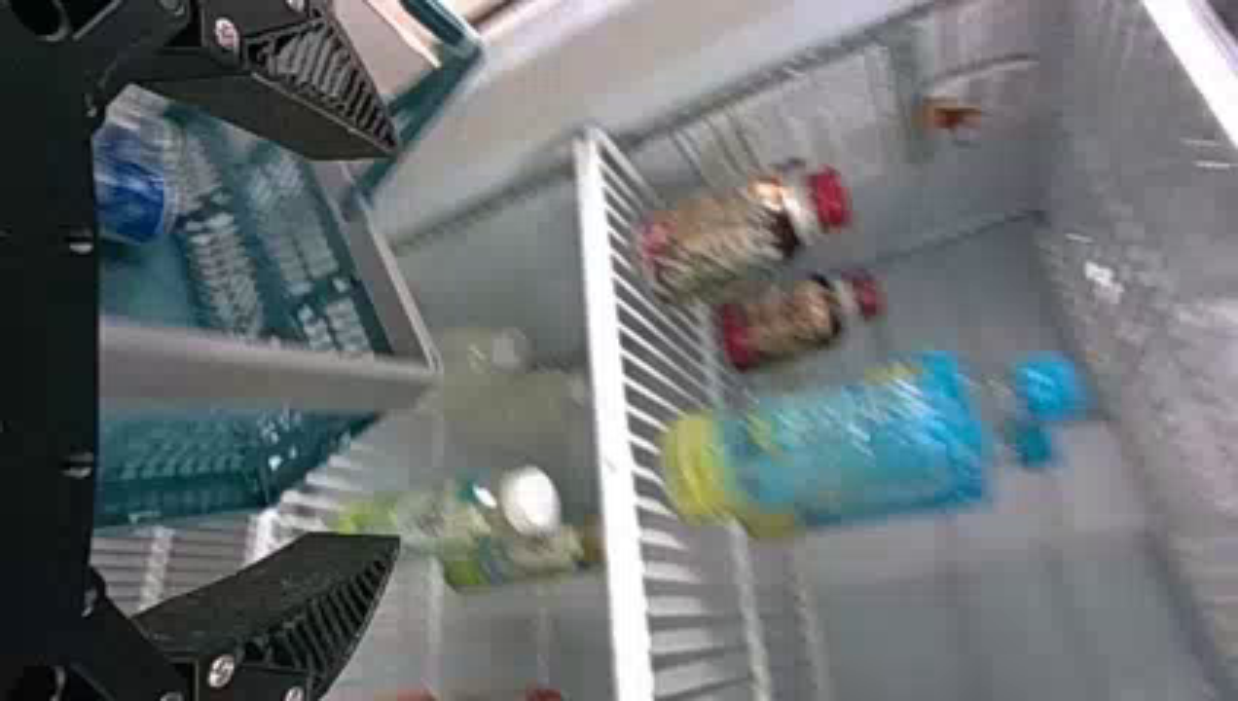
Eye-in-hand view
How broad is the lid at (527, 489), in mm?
37 mm
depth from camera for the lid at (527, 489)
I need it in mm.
419 mm
